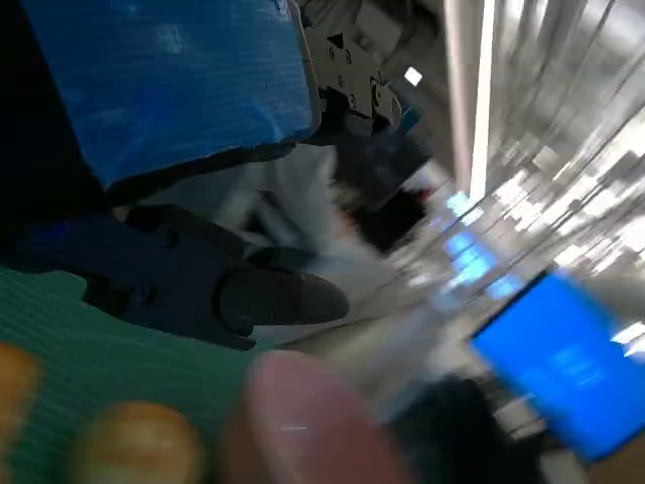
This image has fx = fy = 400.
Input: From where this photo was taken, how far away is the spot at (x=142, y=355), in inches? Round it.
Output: 14 in
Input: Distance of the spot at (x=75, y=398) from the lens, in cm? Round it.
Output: 28 cm
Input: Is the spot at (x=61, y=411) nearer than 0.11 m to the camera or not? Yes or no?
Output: no
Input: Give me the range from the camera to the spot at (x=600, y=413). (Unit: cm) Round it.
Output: 114 cm
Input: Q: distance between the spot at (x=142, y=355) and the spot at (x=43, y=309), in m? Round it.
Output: 0.09 m
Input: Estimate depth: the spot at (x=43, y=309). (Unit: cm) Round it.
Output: 32 cm
